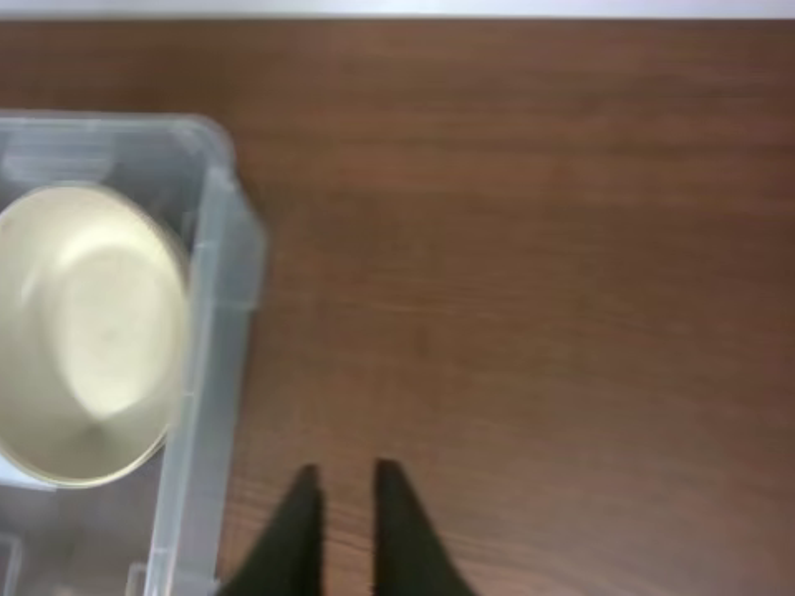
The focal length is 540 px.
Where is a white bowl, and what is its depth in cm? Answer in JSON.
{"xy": [72, 315], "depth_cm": 43.1}
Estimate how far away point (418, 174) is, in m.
0.422
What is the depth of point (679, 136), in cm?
39.1
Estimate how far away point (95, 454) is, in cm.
38.0
